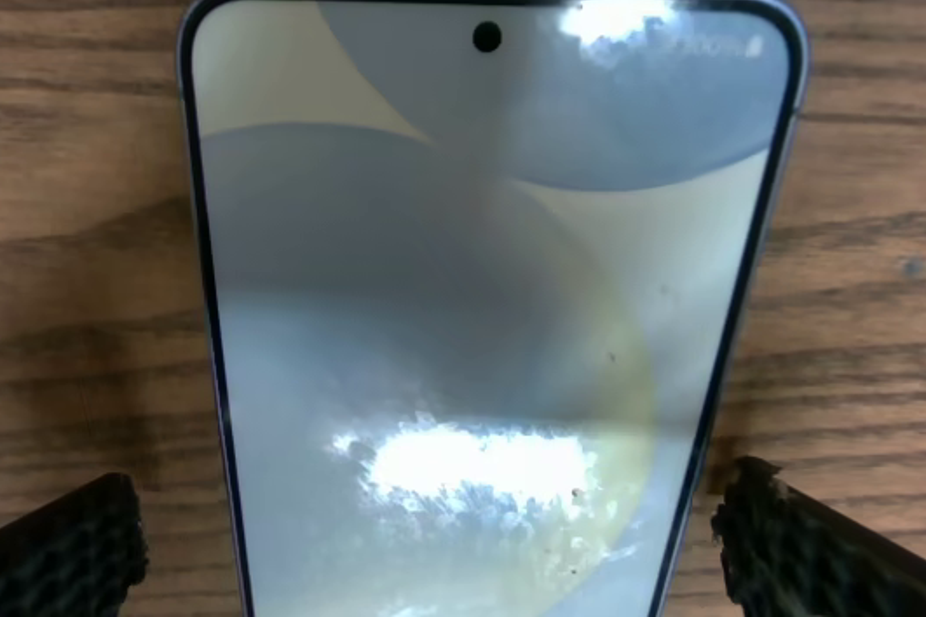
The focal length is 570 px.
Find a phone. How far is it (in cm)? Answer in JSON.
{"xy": [492, 304], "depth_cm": 8.1}
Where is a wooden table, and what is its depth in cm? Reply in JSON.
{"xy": [14, 199], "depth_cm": 8.3}
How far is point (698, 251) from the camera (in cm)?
7.7
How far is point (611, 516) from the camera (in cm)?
9.5
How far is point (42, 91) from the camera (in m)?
0.077
